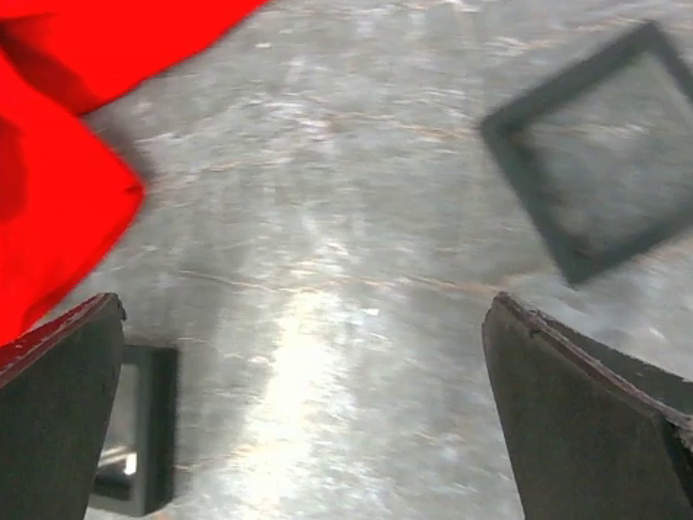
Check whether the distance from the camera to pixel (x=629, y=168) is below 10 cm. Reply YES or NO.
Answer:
NO
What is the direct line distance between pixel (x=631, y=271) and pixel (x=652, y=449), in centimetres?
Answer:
16.8 cm
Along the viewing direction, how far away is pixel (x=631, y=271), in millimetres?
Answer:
233 mm
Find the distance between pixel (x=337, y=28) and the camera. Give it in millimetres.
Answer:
270 mm
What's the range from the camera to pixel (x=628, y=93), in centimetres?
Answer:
23.5 cm
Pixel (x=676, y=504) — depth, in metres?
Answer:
0.075 m
